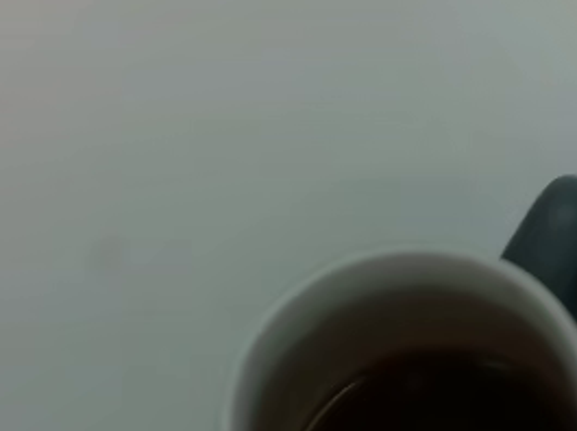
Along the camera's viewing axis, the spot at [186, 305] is 15.2 inches out.
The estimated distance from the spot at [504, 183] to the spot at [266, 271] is 2.8 inches.
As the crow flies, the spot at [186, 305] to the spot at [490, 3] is 5.0 inches.
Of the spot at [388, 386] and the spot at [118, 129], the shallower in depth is the spot at [388, 386].
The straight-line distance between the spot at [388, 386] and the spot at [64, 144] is 5.5 inches.
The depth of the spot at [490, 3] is 15.9 inches.
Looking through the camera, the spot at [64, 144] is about 16.4 inches away.
